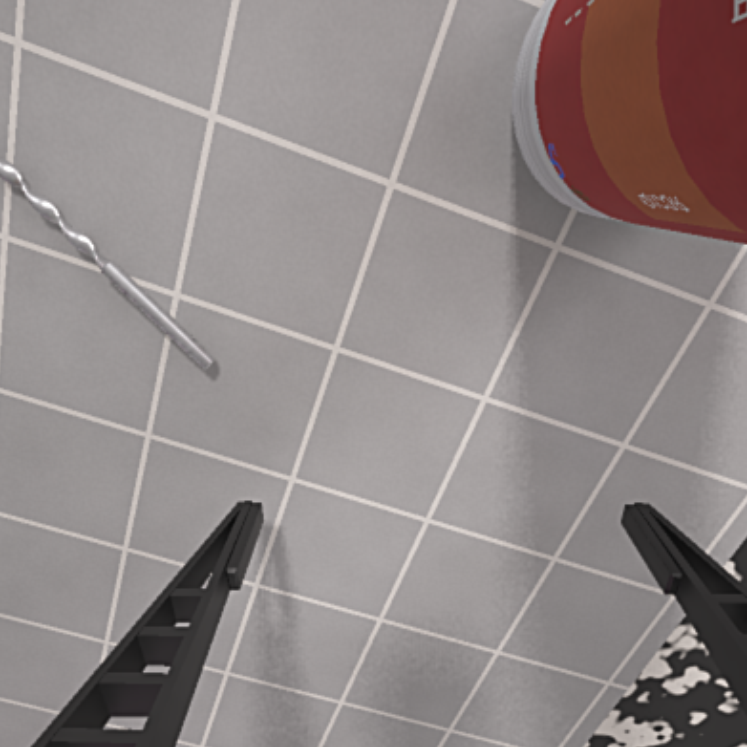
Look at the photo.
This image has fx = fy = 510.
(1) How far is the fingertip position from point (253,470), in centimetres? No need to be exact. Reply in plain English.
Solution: The straight-line distance between the gripper tips and point (253,470) is 4 cm.
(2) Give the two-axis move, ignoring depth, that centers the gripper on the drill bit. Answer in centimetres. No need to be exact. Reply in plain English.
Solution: Getting the TCP in line with the drill bit takes 7 cm to the left and 5 cm up.
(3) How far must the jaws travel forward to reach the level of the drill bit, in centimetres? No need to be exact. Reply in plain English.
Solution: Measured along the approach axis, the fingertips are short of the drill bit by 1 cm.
